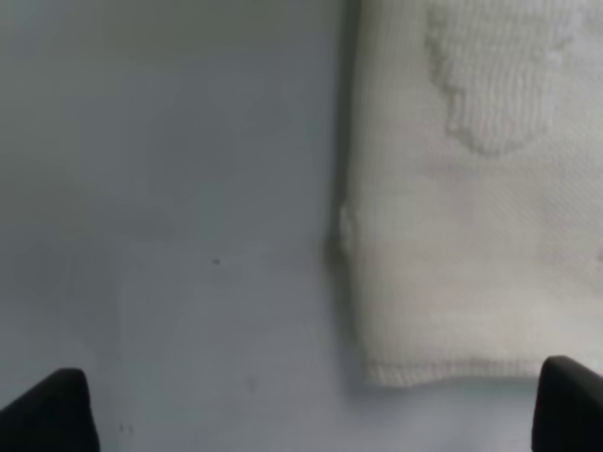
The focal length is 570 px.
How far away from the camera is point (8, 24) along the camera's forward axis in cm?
11.9

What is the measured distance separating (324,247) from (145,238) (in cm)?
4.2

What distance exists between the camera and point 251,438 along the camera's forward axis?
0.150 metres

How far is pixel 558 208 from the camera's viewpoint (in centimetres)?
13.4

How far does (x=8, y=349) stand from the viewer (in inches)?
5.52

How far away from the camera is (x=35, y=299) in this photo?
13.7 cm

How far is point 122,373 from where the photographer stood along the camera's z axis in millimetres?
143

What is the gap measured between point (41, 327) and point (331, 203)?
7.5 cm

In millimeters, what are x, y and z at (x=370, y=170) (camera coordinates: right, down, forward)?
(15, -12, 125)

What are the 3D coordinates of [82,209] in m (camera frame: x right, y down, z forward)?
(-0.051, -0.004, 0.132)

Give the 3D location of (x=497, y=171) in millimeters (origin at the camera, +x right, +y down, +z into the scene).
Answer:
(43, -12, 127)

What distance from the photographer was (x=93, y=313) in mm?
139

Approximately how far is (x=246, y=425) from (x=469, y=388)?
0.058 meters

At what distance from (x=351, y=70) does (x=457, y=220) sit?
0.041m

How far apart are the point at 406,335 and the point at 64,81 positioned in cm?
9.3

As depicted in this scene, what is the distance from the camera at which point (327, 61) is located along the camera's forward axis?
124 mm

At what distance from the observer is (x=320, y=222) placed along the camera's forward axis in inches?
5.29

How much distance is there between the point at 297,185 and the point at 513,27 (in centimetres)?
5.5
